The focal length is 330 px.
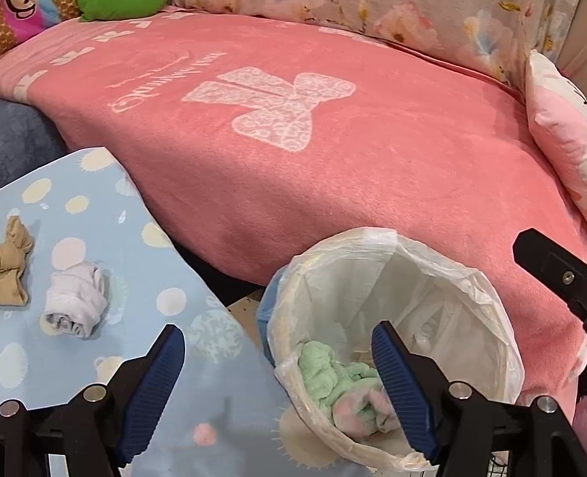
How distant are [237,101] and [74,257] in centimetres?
31.5

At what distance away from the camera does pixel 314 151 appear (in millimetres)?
396

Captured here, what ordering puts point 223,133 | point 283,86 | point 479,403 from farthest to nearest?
point 283,86, point 223,133, point 479,403

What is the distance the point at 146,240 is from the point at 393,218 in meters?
0.27

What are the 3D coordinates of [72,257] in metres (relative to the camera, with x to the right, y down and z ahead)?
(-0.241, 0.021, 0.296)

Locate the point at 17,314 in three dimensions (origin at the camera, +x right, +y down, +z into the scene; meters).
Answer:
(-0.282, 0.079, 0.238)

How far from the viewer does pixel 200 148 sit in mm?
392

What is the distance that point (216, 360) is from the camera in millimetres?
257

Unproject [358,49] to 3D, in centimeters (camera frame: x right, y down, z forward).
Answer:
(16.7, -47.0, 70.3)

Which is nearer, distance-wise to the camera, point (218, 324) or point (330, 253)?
point (218, 324)

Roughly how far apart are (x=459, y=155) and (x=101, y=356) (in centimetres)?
53.1

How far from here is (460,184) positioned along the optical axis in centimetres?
40.1

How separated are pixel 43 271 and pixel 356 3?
0.94 meters

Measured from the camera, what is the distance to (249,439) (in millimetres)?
218

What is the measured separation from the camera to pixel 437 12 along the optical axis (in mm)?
639

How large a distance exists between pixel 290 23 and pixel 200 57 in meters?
0.40

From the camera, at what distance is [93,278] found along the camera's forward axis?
0.835 ft

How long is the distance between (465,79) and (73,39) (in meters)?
1.10

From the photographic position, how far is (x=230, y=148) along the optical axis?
0.39 meters

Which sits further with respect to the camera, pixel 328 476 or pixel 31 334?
pixel 31 334

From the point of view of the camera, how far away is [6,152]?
1.537 ft

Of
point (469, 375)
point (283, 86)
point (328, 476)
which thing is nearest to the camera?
point (328, 476)
